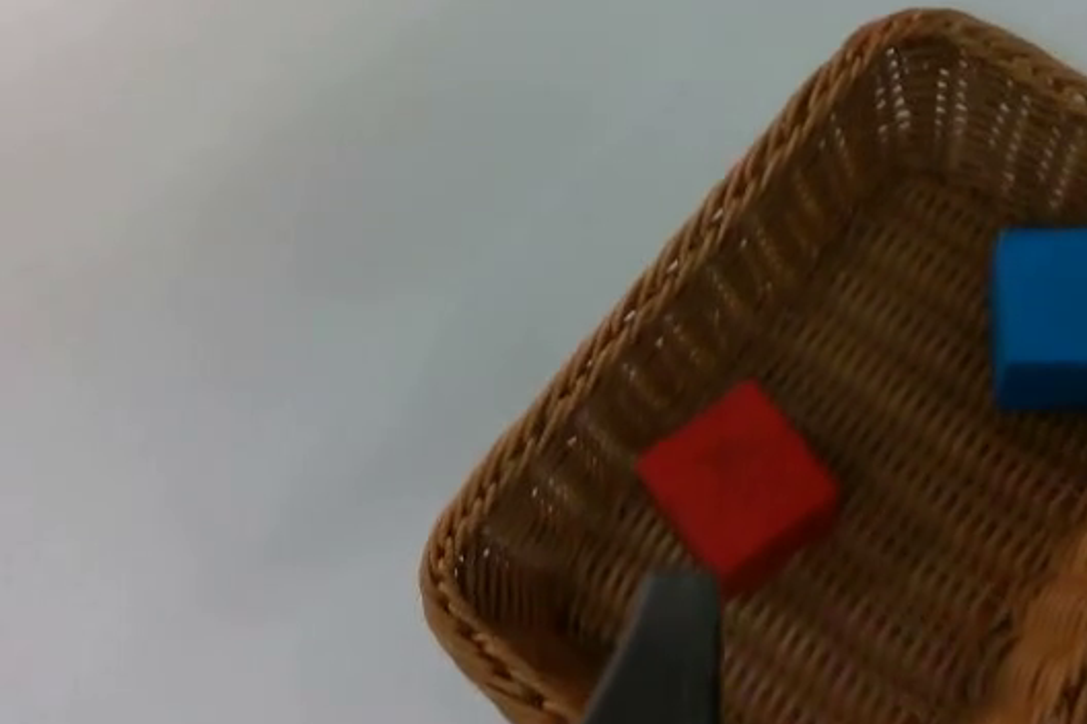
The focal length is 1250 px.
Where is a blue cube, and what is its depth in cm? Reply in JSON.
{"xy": [1077, 340], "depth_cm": 41.1}
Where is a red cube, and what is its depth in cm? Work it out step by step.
Pixel: (738, 484)
Edges: (690, 424), (791, 552)
Size in the image = √((791 − 690)² + (552 − 424)²) = 163 px
True size ≈ 5.4 cm
Depth = focal length × true size ÷ size in the image = 1250 × 5.4 ÷ 163 = 41.4 cm
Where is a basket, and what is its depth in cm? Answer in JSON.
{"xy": [1003, 556], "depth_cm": 43.9}
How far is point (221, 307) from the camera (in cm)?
52.6
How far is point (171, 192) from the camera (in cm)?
55.1
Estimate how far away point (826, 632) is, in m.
0.435
